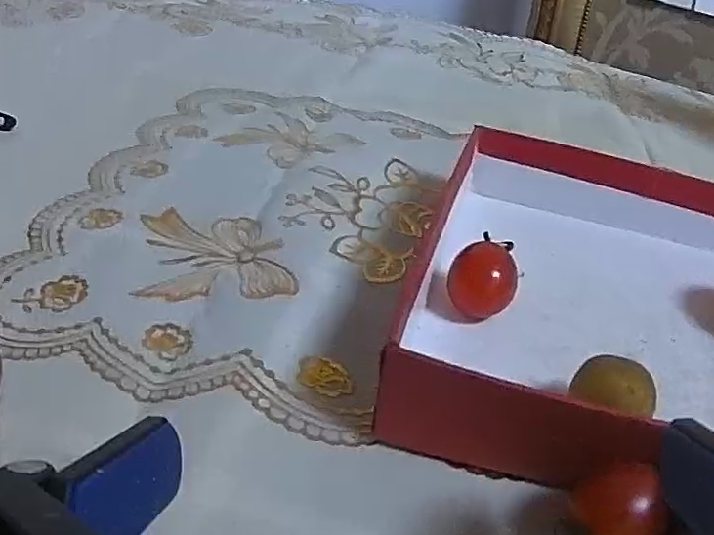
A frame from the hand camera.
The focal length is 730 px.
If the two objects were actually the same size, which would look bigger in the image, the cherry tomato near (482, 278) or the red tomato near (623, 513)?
the red tomato
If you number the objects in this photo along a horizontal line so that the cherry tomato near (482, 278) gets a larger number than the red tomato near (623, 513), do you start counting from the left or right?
right
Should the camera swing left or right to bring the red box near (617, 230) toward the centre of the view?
right
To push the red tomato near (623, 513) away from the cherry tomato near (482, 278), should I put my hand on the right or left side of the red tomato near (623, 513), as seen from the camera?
left
